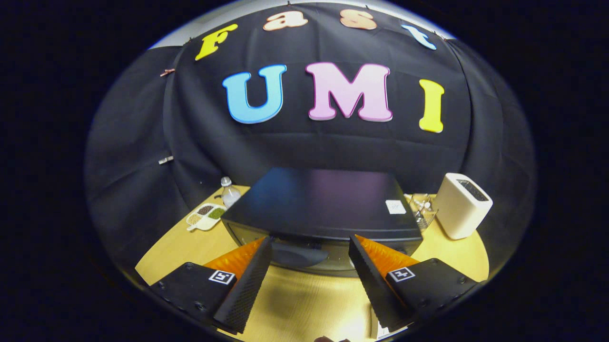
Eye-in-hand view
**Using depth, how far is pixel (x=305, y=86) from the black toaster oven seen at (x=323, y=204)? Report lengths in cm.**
61.8 cm

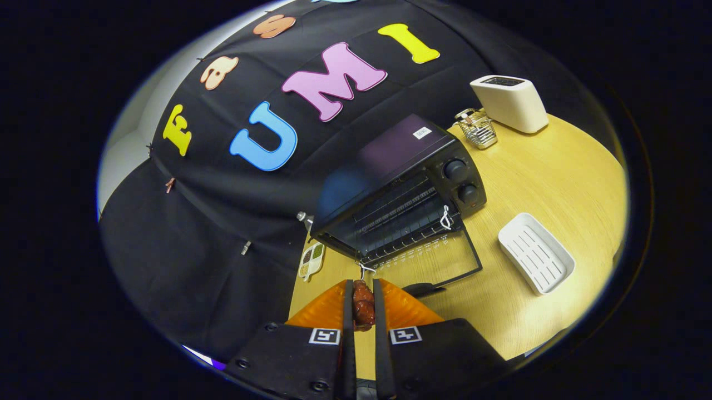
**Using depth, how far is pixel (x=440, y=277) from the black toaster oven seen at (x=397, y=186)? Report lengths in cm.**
20.9 cm

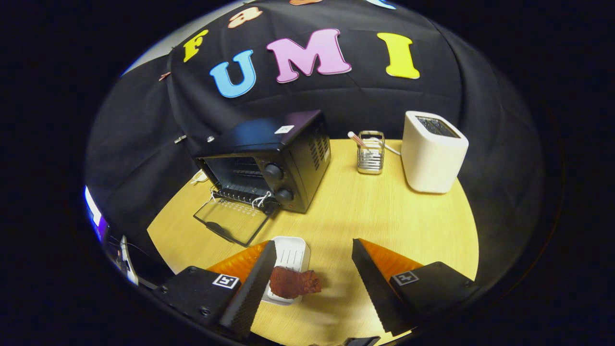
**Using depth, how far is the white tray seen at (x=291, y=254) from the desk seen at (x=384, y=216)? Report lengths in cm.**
20.7 cm

